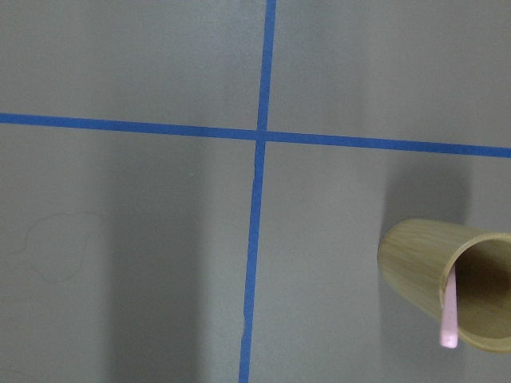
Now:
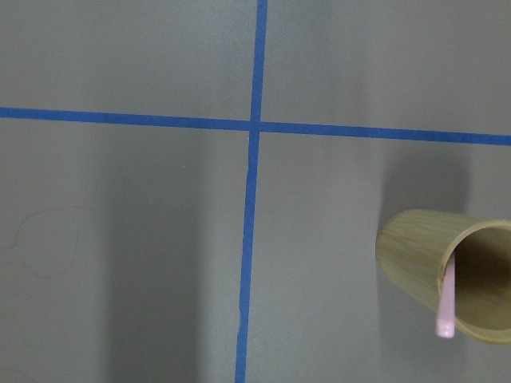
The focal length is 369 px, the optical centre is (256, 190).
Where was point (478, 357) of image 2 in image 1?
[477, 364]
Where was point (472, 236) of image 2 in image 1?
[473, 248]
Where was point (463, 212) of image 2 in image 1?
[464, 223]
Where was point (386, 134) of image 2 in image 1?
[388, 145]
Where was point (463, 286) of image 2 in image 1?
[463, 295]
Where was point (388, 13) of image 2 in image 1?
[392, 27]
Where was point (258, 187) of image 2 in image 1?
[263, 195]
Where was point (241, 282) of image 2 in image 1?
[246, 288]
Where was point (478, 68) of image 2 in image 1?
[479, 82]
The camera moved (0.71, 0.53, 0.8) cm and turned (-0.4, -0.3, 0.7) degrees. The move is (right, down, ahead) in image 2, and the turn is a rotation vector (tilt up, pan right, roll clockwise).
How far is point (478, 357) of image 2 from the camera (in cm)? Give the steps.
Same point in image 1: (477, 364)
Lens distortion: small
Corrected for the turn = (477, 364) rotated by (0.4, 0.3, -0.7) degrees = (481, 359)
Disparity in x = 481 − 478 = 3 px, too small to triangulate
Depth ≈ 36.3 cm
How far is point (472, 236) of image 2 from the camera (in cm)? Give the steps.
Same point in image 1: (473, 248)
Lens distortion: small
Corrected for the turn = (473, 248) rotated by (0.4, 0.3, -0.7) degrees = (476, 243)
Disparity in y = 243 − 236 = 7 px, too small to triangulate
Depth ≈ 30.9 cm
